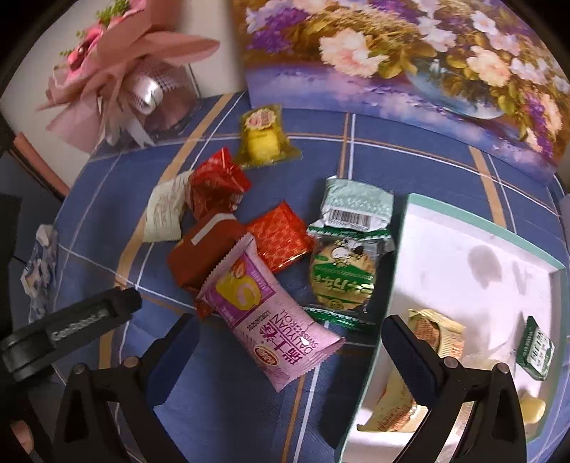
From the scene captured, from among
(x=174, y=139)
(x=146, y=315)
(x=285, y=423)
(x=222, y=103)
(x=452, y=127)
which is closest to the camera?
(x=285, y=423)

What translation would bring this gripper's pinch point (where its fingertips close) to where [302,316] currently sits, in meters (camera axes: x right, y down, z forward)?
(0.008, 0.007, 0.012)

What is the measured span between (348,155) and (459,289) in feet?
0.621

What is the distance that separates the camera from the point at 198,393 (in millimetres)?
151

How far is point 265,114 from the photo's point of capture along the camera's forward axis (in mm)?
215

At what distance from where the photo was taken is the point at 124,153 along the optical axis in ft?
1.060

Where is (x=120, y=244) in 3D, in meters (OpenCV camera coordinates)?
(-0.222, -0.009, 0.227)

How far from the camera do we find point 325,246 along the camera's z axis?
164mm

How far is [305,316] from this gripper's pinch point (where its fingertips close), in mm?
19

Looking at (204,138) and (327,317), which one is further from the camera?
(204,138)

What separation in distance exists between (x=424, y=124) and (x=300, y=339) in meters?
0.328

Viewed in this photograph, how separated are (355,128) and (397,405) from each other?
0.307 metres

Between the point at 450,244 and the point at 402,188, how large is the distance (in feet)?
0.260

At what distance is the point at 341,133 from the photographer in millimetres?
250

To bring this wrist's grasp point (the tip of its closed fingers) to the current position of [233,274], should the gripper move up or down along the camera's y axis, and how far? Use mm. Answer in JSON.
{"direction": "up", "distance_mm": 20}

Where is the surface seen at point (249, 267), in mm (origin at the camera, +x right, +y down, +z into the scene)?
(-27, 12, 149)

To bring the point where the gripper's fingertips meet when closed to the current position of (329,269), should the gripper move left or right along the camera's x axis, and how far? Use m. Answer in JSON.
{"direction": "right", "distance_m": 0.029}

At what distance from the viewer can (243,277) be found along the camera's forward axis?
0.146 m

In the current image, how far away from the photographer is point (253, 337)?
5.43 inches

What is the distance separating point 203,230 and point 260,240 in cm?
5.0

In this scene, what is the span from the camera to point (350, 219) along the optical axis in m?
0.167

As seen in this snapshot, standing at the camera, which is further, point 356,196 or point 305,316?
point 356,196

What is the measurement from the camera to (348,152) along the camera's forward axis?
234 millimetres

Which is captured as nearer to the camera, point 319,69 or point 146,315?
point 146,315

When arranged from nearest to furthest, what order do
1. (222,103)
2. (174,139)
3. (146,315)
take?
1. (146,315)
2. (174,139)
3. (222,103)

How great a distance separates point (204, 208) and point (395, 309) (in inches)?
7.48

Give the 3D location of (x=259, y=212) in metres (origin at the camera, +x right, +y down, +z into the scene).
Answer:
(-0.029, -0.038, 0.214)
